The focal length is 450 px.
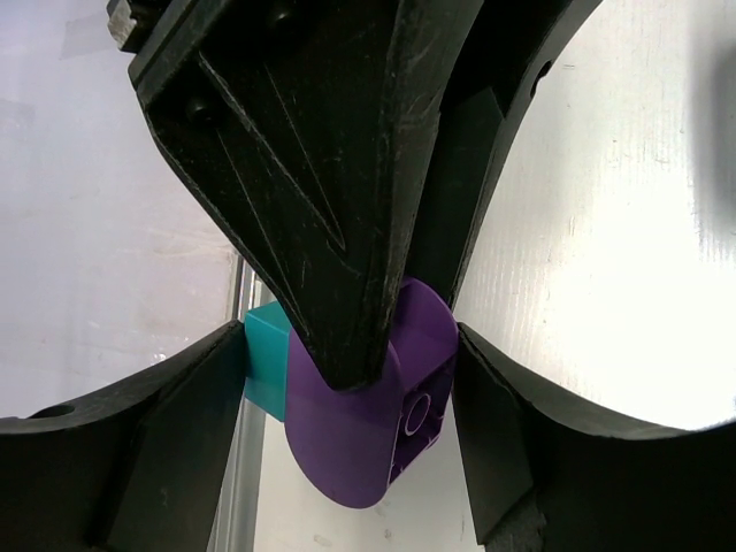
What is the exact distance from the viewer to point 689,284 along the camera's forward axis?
25.1 cm

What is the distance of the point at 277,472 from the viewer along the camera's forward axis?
1.122 ft

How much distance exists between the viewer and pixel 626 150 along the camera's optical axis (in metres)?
0.270

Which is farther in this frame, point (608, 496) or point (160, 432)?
point (160, 432)

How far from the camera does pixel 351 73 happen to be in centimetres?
8.0

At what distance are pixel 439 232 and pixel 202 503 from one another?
0.091m

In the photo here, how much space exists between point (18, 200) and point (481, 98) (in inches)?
22.32

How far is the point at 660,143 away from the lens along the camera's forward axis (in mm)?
263

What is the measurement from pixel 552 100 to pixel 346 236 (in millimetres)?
256

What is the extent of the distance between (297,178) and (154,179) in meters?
0.381

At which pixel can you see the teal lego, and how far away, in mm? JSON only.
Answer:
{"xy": [265, 363], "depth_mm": 136}

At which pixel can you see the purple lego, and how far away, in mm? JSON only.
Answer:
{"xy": [355, 449], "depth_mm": 122}

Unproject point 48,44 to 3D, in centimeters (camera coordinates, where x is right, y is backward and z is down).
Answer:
(-35.8, -49.9, -26.7)

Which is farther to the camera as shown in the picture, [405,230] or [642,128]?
[642,128]

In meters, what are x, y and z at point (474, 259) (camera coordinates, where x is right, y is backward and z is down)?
(0.070, -0.299, -0.016)

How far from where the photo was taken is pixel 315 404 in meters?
0.126

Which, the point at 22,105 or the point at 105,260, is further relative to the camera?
the point at 22,105

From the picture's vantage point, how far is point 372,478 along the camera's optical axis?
121 millimetres

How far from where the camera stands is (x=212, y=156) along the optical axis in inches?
4.00
